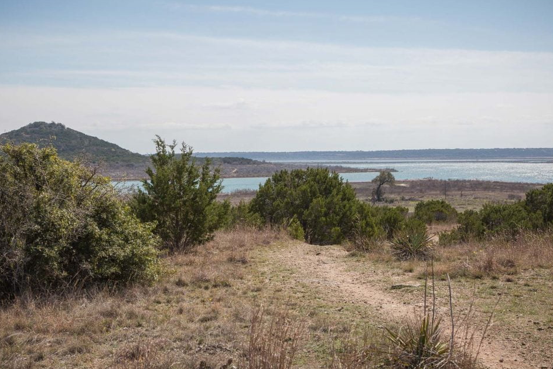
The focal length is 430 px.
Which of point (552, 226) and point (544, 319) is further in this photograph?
point (552, 226)

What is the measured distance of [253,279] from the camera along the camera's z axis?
9.29m

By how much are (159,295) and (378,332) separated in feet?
13.2

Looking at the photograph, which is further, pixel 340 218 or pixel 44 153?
pixel 340 218

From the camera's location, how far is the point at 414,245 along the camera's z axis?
11.3 metres

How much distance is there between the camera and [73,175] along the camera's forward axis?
8431mm

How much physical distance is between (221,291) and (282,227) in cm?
733

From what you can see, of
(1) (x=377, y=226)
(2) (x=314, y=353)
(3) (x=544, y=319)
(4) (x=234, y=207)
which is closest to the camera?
(2) (x=314, y=353)

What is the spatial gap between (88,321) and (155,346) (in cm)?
164

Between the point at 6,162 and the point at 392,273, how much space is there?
327 inches

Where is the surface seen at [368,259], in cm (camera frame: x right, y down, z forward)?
(247, 201, 1162)

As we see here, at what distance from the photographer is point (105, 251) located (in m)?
7.99

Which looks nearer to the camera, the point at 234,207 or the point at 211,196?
the point at 211,196

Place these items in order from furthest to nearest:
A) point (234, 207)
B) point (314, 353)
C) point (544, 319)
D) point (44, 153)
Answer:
1. point (234, 207)
2. point (44, 153)
3. point (544, 319)
4. point (314, 353)

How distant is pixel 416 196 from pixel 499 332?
66.9m

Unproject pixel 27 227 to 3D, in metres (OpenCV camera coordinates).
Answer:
(-4.05, 0.71, 6.97)

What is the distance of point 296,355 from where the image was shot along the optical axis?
528cm

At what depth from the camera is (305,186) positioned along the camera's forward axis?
18.3 m

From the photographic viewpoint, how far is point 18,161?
26.5ft

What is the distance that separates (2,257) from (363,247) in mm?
9262

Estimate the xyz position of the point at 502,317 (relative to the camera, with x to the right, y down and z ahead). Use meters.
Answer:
(3.39, 1.99, 6.55)

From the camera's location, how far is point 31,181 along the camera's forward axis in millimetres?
7847

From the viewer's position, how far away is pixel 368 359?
4.81 m
